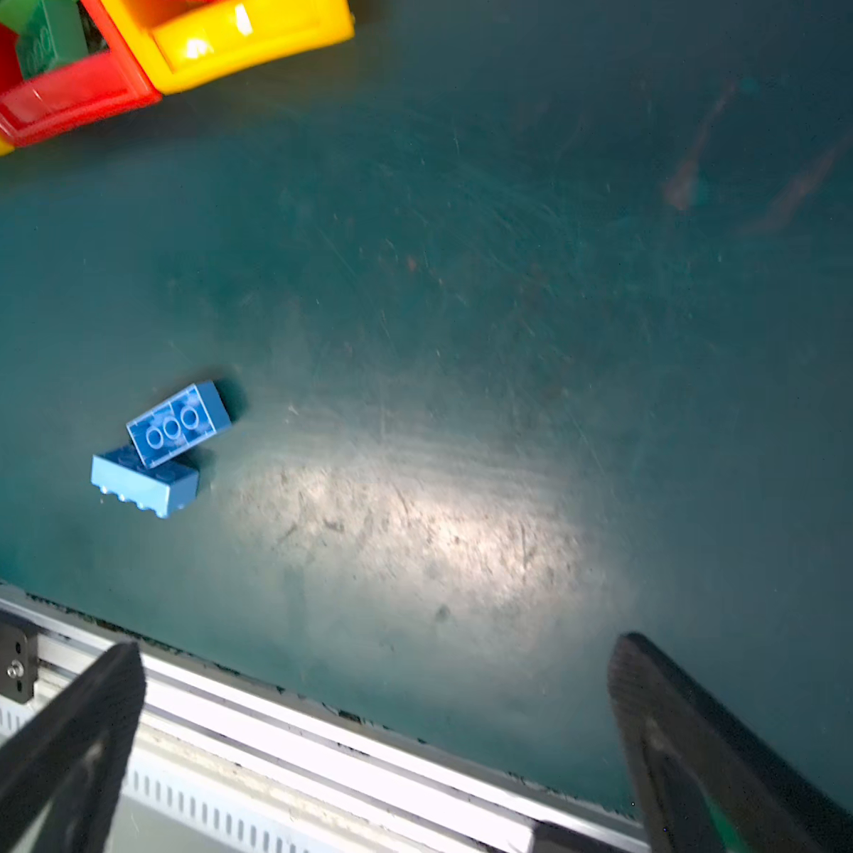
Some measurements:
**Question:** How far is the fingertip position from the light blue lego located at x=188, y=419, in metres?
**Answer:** 0.248 metres

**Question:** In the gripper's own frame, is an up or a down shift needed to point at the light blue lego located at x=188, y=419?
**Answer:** down

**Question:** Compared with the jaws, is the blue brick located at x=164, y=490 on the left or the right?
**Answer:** left

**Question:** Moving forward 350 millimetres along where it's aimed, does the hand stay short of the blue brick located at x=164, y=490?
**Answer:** no

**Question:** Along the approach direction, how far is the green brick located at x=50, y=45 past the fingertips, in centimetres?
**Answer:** 27.4 centimetres

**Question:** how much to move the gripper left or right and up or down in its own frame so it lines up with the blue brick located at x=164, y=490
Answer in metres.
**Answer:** left 0.122 metres and down 0.102 metres

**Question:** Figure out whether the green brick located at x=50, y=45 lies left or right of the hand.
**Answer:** left

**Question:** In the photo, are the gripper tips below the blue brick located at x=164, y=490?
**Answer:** yes

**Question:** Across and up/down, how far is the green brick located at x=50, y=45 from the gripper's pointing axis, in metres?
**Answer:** left 0.174 metres and up 0.134 metres

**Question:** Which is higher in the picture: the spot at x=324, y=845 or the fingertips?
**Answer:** the fingertips

